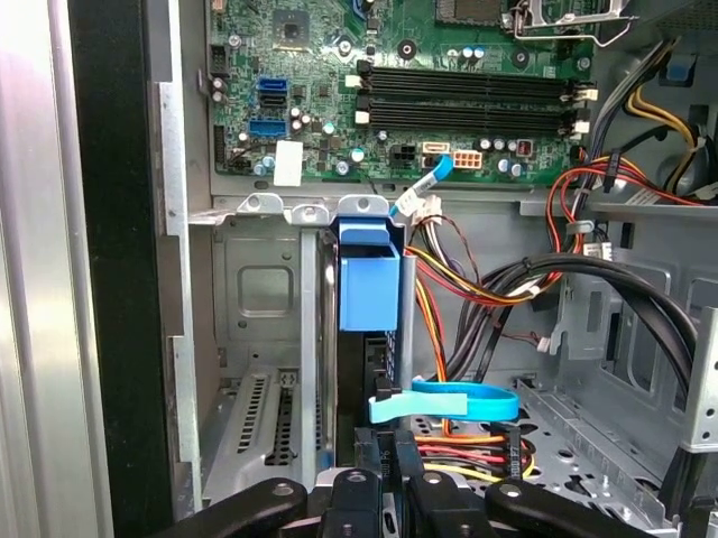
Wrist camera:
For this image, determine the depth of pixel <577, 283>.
27 centimeters
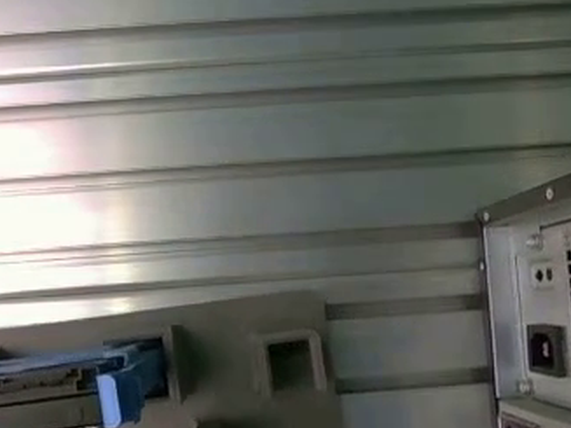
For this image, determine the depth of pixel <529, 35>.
40 centimeters
